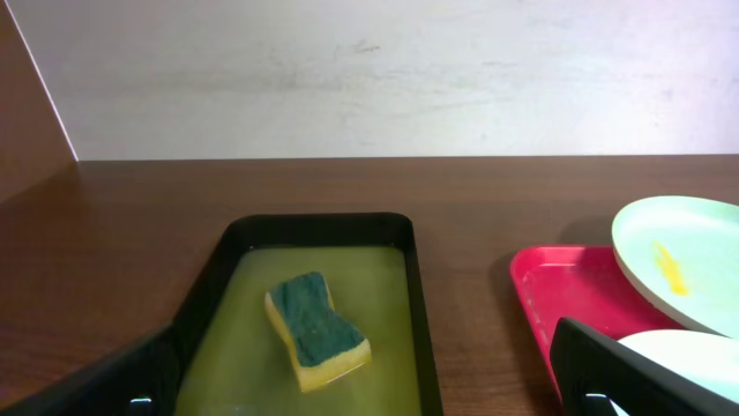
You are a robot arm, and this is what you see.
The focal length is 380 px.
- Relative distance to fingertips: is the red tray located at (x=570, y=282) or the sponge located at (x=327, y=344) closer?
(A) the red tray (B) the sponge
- B
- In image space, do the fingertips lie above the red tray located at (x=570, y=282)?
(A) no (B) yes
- A
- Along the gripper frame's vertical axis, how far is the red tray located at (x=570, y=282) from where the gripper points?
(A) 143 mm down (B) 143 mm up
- A
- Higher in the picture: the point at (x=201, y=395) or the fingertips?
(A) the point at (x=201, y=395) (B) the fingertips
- B
